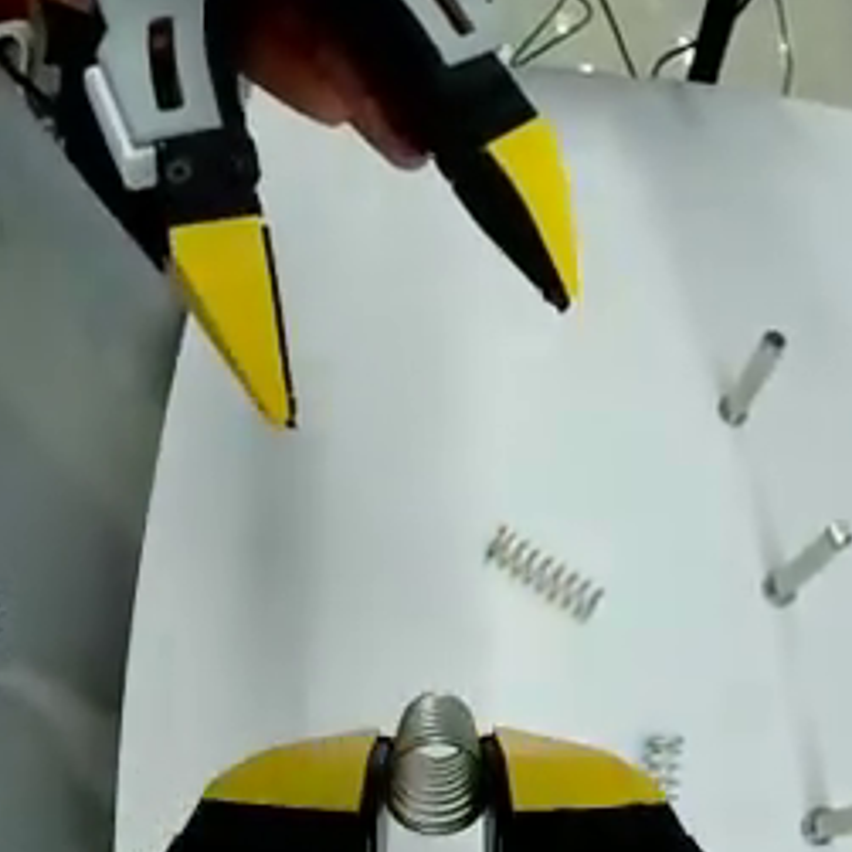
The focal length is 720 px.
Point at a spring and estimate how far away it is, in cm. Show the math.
Position in the image: (510, 548)
Edge pixels: (489, 539), (595, 607)
Span in pixels = sqrt((595 - 489)^2 + (607 - 539)^2) = 126 px
Real span: about 5.2 cm
Depth = focal length * real span / span in pixels = 720 * 5.2 / 126 = 29.7 cm
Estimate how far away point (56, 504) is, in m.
0.29
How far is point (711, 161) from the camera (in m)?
0.47
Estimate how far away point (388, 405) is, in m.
0.34
